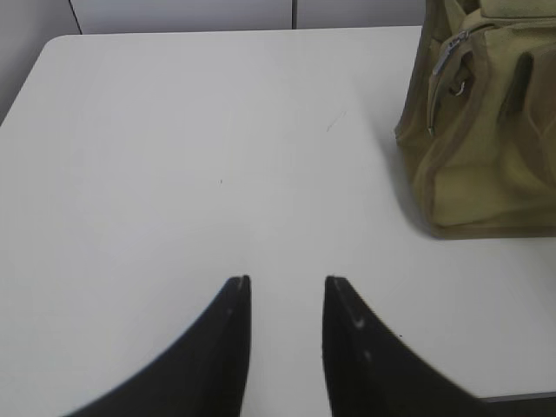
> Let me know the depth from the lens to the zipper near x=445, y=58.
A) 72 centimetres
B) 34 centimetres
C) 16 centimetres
B)
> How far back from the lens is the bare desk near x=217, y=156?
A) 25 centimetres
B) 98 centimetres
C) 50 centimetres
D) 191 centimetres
C)
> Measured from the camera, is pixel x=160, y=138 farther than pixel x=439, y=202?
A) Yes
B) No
A)
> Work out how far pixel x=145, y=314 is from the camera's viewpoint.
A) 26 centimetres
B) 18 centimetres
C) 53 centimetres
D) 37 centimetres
D)
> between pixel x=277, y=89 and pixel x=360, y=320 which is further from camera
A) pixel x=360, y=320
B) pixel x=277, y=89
B)
